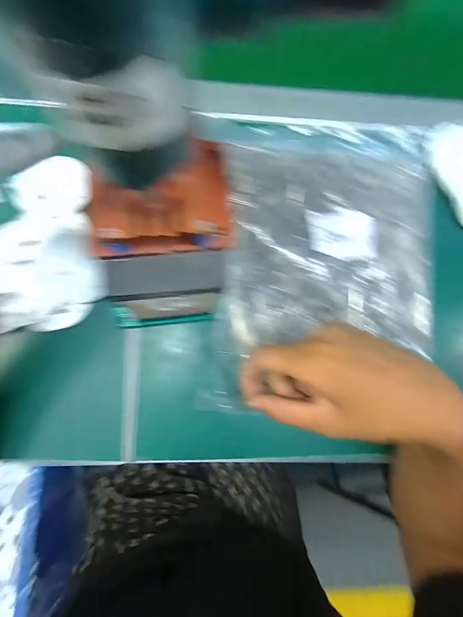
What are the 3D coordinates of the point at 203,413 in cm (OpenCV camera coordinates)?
(-2.7, 10.3, 29.7)

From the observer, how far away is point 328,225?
27.7cm

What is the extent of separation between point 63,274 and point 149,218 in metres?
0.12

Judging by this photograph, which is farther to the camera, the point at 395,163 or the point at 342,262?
the point at 395,163

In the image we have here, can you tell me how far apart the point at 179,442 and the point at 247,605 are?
0.22 m

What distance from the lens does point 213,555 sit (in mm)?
366

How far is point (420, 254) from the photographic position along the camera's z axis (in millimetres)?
304

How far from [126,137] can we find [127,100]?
0.49 inches

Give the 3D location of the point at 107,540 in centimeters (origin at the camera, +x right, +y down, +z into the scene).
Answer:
(-14.7, 27.6, 35.3)

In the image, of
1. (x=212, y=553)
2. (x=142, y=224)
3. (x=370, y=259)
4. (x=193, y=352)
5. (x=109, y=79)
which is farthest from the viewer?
(x=212, y=553)

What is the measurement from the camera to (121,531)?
1.179ft

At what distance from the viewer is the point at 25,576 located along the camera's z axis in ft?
1.27

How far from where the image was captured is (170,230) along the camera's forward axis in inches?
7.76

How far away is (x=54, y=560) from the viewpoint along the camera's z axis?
17.40 inches

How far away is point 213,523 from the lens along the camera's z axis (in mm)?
385

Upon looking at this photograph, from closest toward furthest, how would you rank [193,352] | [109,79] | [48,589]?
1. [109,79]
2. [193,352]
3. [48,589]

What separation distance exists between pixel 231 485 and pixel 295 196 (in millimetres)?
374

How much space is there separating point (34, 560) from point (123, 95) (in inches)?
21.94

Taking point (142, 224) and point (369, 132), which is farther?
point (369, 132)

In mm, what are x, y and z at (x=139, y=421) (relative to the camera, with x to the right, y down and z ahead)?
(-87, 107, 283)

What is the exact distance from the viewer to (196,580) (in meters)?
0.35

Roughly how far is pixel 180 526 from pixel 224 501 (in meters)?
0.06

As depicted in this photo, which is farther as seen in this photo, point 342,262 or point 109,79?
point 342,262
